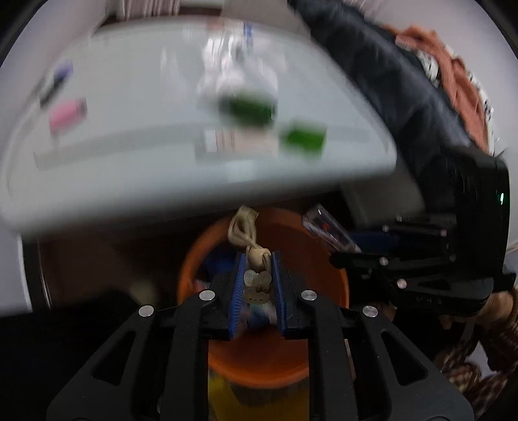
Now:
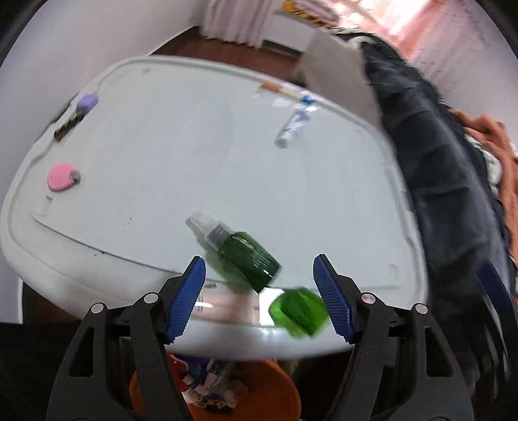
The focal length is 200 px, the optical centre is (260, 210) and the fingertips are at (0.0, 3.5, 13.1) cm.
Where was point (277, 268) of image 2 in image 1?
[275, 108]
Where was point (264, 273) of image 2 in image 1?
[267, 108]
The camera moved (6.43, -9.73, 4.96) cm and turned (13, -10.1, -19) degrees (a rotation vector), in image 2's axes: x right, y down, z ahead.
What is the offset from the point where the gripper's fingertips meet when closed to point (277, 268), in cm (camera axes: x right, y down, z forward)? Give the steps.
Same point in image 1: (275, 108)
Lens distortion: too large to triangulate
Depth by eye ~ 15.8 cm
Right of the camera ~ 1.4 cm
Down from the camera ~ 4.8 cm
From the fingertips = (right, down, depth) - fingertips = (1.4, 4.8, 15.8) - (0.0, 3.5, 13.1) = (1.4, 1.3, 2.7) cm
Between the fingers? no
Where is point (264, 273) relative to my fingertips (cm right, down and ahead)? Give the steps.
Same point in image 1: (267, 108)
Lens distortion: too large to triangulate
Depth by eye ~ 15.0 cm
Right of the camera ~ 0.3 cm
Down from the camera ~ 4.9 cm
From the fingertips = (right, down, depth) - fingertips = (0.3, 4.9, 15.0) - (0.0, 3.5, 13.1) = (0.3, 1.4, 1.9) cm
Between the fingers? no
